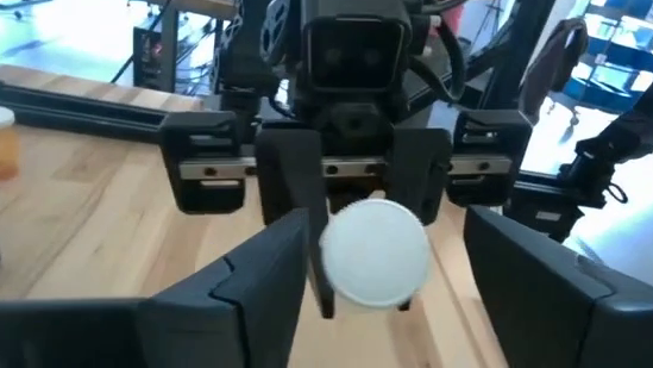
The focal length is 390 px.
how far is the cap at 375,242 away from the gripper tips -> 9 millimetres
